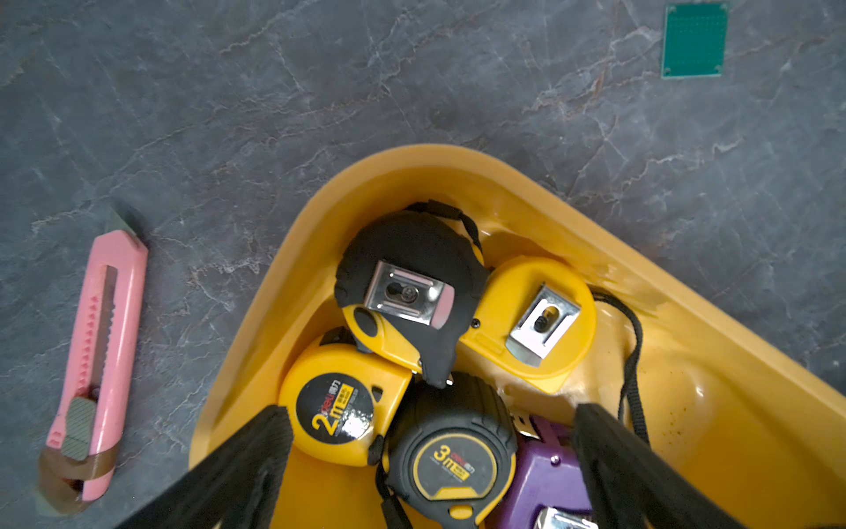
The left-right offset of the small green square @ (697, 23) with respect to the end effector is 5.1 in to the right.
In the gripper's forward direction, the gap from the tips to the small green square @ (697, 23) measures 4.3 in.
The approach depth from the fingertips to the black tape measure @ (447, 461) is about 0.7 in.
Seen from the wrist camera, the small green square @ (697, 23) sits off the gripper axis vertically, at 4.6 in up.
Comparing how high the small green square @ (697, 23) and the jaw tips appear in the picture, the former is higher.
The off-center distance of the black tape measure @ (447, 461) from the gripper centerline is 0.4 in to the right.
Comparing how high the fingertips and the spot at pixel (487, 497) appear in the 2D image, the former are higher.
